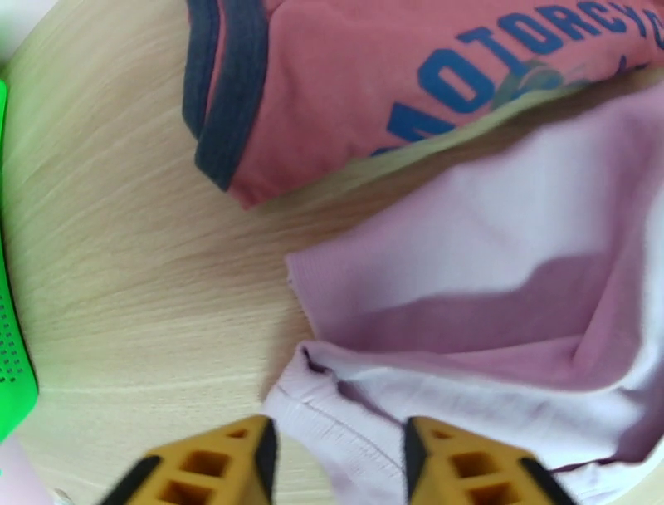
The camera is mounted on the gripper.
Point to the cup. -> Not found.
Pixel x=480, y=30 — depth? I need it in meters. Just the number. -> 0.097
Find the pale grey-lilac cotton shirt and give the pixel. -> x=498, y=249
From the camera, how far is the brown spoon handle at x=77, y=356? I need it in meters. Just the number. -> Not visible.
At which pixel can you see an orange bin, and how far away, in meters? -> Orange bin not found.
How far back from the lens is pixel x=585, y=410? I need it in meters. Just the number. -> 0.111
